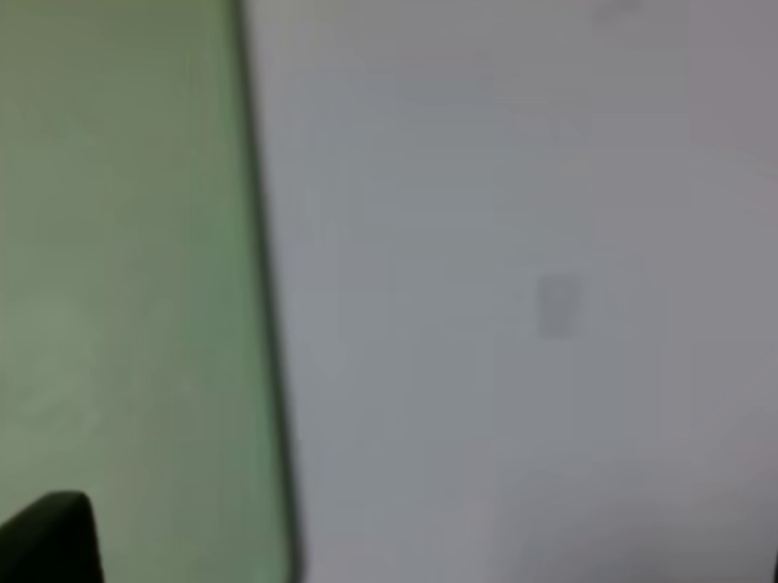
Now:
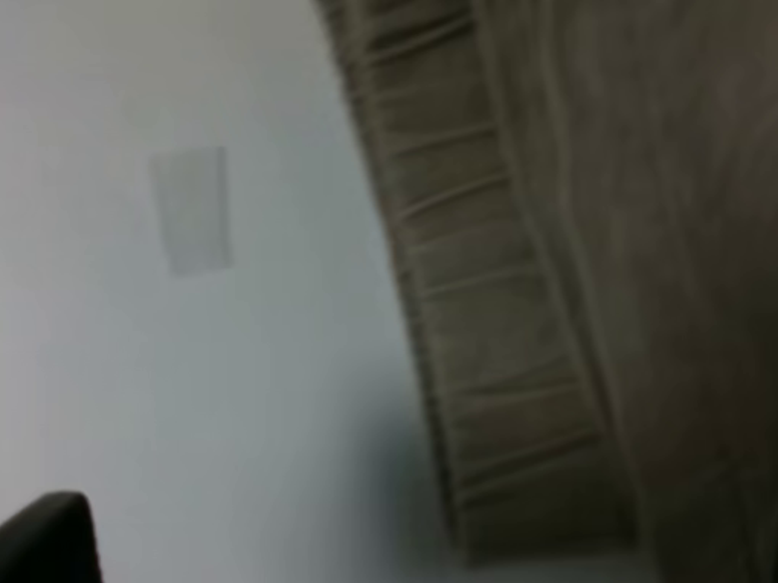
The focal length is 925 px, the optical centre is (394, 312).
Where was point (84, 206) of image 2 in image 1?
[768, 125]
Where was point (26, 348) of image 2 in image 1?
[732, 193]
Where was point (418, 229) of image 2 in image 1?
out of view
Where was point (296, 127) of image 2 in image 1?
out of view
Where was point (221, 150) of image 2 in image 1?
out of view
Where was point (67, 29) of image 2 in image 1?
[769, 36]
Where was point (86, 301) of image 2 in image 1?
[764, 173]
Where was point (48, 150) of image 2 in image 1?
[753, 95]
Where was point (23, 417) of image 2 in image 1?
[727, 227]
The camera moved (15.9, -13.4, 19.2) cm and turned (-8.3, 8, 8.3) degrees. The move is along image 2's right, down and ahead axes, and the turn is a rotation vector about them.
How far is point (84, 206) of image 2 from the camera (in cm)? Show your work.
Same point in image 1: (768, 125)
Lens distortion: small
Without the rotation = (768, 125) rotated by (8.3, -8, -8.3) degrees = (598, -52)
Shift in x = 598 - 84 = 514 px
Pixels from centre = 598 - 394 = 204 px
Depth = (focal length · move right - pixels from centre · move ahead) / shift = (925 · 15.9 - 204 · 19.2) / 514 = (14707.5 - 3916.8) / 514 = 10790.7 / 514 = 21.0 cm
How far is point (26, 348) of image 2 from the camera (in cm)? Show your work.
Same point in image 1: (732, 193)
Lens distortion: small
Without the rotation = (732, 193) rotated by (8.3, -8, -8.3) degrees = (571, 22)
Shift in x = 571 - 26 = 545 px
Pixels from centre = 571 - 394 = 177 px
Depth = (focal length · move right - pixels from centre · move ahead) / shift = (925 · 15.9 - 177 · 19.2) / 545 = (14707.5 - 3398.4) / 545 = 11309.1 / 545 = 20.8 cm
